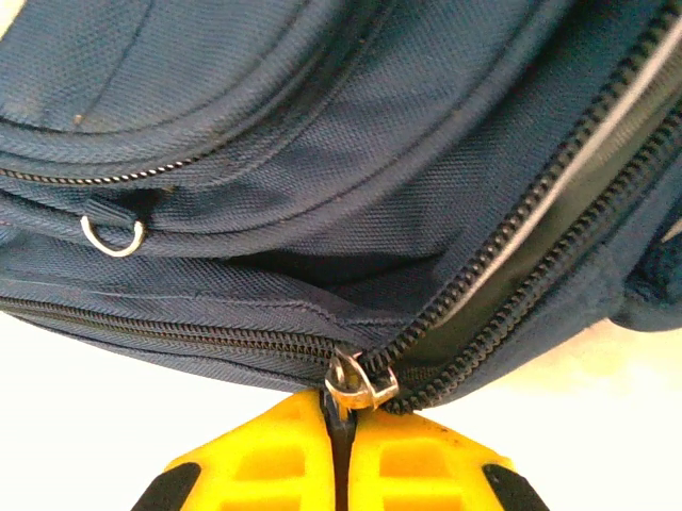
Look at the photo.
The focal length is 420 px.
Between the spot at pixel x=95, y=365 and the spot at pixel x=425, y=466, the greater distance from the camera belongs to the spot at pixel x=95, y=365.
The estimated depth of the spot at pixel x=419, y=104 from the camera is 8.7 cm.
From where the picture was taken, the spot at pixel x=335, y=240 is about 10.2 cm away.
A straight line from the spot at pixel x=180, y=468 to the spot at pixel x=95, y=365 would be 13.9 cm long.
